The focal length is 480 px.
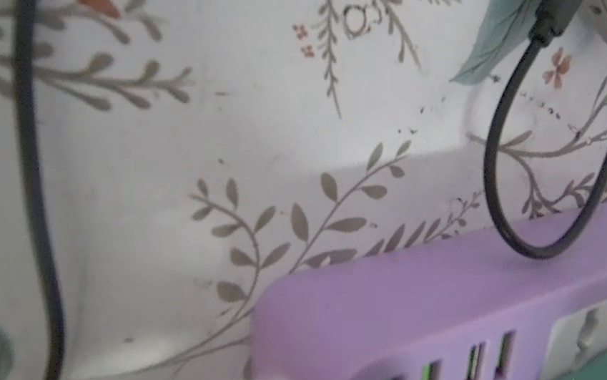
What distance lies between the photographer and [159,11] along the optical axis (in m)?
0.08

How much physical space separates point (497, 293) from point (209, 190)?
0.06 metres

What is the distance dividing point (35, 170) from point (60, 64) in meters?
0.01

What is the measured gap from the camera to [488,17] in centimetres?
10.5

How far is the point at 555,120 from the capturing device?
0.13 m

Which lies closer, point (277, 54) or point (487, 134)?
point (277, 54)

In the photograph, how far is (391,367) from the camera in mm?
83

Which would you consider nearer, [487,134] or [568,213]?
[487,134]

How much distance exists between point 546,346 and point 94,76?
0.11 meters

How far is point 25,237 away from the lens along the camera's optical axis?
0.264 ft

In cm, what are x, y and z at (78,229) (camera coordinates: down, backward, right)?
(0.6, -8.3, -3.6)

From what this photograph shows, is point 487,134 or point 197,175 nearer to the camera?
point 197,175

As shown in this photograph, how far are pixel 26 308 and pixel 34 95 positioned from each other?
0.03m

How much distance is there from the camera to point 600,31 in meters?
0.12

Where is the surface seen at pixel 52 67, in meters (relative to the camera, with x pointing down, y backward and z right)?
(-0.017, -0.075, -0.036)

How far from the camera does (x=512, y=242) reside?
0.11 metres

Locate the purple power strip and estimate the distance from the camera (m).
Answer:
(407, 307), 0.094 m

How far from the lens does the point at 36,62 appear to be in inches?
2.92
